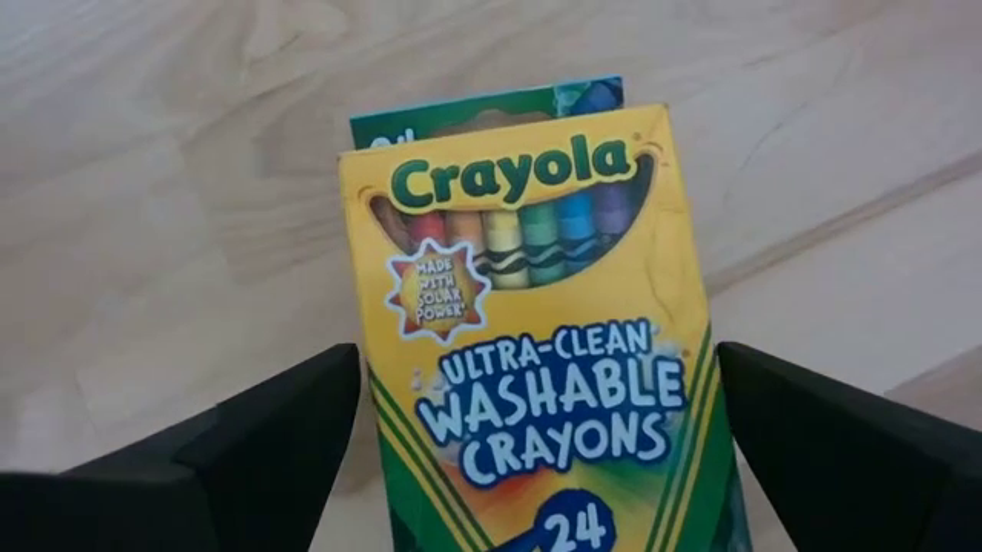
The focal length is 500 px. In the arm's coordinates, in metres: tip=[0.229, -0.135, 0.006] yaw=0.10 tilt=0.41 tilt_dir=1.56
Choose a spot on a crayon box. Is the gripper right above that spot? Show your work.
Crayon box: at (528, 307)
Spot straight below the gripper: (541, 368)
Gap right in the image ≈ -0.004 m
Gap up in the image ≈ 0.013 m
Image right, in the arm's axes = (cos(yaw), sin(yaw)) = (cos(0.10), sin(0.10)) = (0.995, 0.100)
Image up, in the arm's axes = (-sin(yaw), cos(yaw)) = (-0.100, 0.995)
Move = gap right × image right + gap up × image up = -0.004 × (0.995, 0.100) + 0.013 × (-0.100, 0.995) = (-0.005, 0.013) m
New position = tip + move = (0.229, -0.135) + (-0.005, 0.013) = (0.224, -0.122) m
Distance to move = √((-0.005)² + 0.013²) = 0.014 m
Lined up (within 0.02 m)? 0.014 < 0.02, so yes
